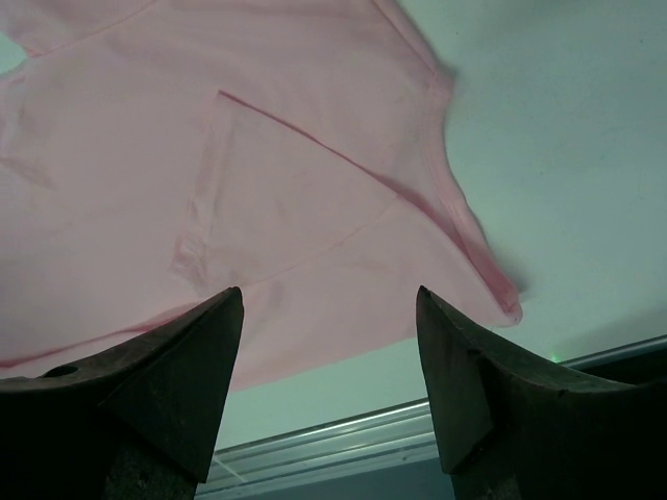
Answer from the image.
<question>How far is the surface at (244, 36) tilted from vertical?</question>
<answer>Approx. 90 degrees</answer>
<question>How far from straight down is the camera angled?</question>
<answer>Approx. 35 degrees</answer>
